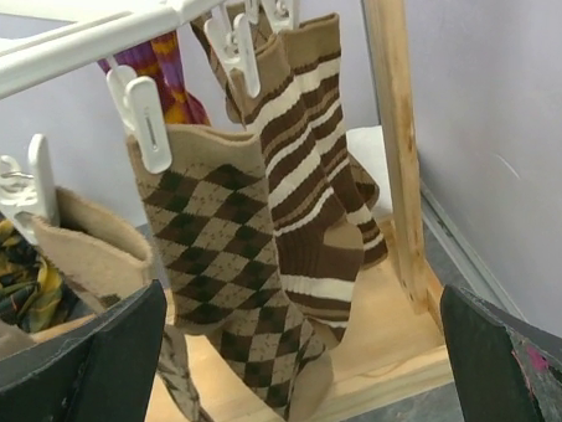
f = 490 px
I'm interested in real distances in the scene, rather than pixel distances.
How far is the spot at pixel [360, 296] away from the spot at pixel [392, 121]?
286 mm

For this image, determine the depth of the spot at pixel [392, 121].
422 mm

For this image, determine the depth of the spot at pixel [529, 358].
87 mm

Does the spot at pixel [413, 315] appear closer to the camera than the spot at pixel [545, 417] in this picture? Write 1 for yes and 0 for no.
0

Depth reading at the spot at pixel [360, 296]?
634 mm

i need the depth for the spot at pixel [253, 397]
564 mm

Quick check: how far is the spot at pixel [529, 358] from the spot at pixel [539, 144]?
413 mm

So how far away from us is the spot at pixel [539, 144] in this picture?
440 mm

